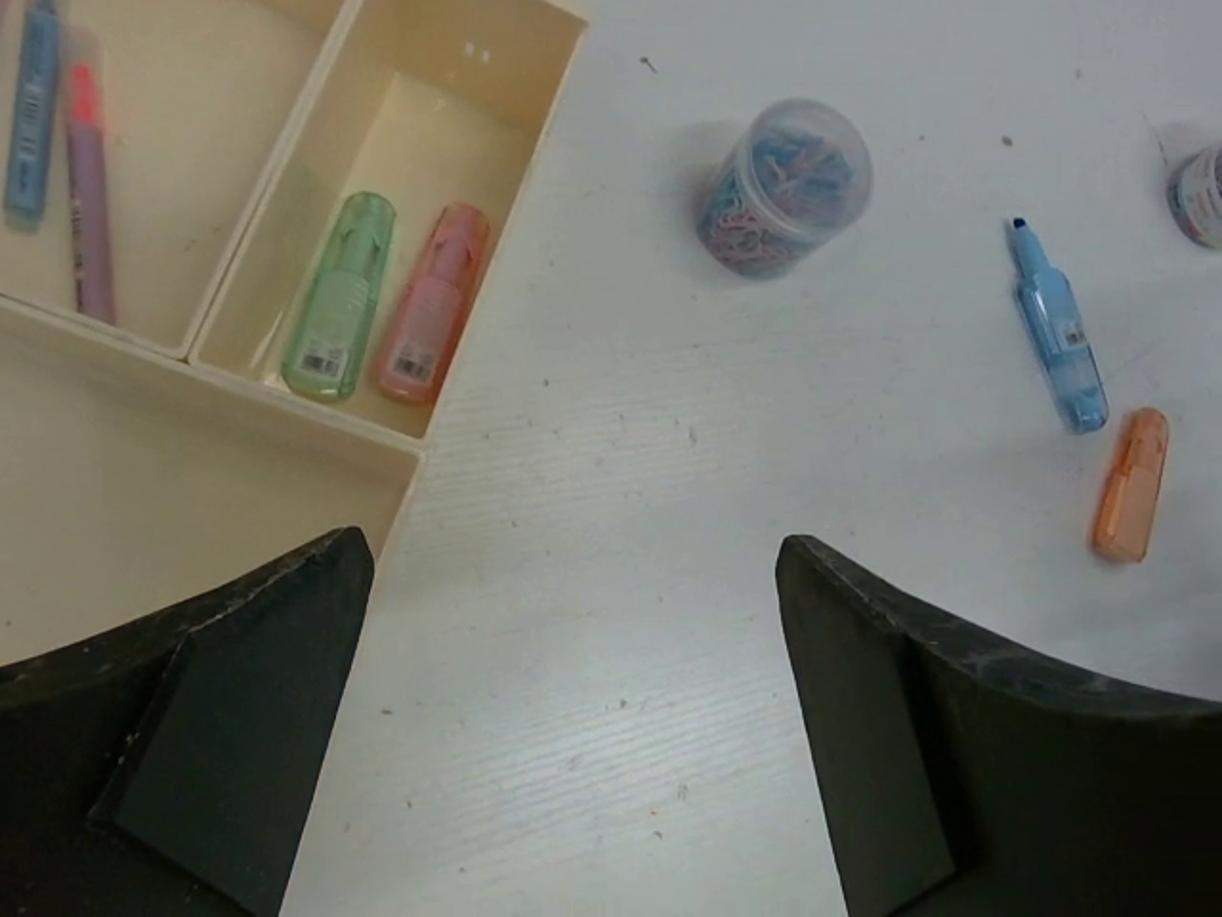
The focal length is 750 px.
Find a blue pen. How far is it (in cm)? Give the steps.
Pixel: (1045, 295)
Endpoints: (1019, 218), (1090, 430)
Span in the image = sqrt((1090 - 1019)**2 + (430 - 218)**2) = 224 px
Real span ~ 11.6 cm
Depth = focal length * real span / span in the image = 750 * 11.6 / 224 = 38.8 cm
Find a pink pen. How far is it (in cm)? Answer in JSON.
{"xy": [422, 335], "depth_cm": 28.8}
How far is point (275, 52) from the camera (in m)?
0.303
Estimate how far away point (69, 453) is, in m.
0.266
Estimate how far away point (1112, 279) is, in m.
0.411
